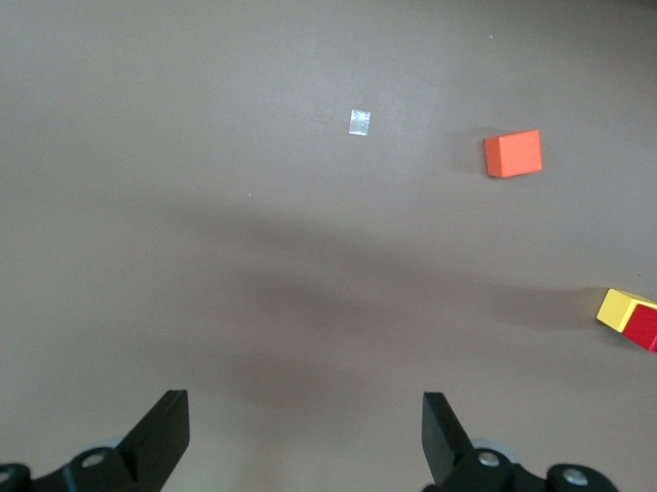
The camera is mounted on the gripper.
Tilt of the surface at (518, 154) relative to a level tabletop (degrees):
1 degree
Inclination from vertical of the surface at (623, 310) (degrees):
4 degrees
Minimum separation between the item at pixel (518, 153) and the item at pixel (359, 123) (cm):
15 cm
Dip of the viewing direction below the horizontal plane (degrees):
78 degrees
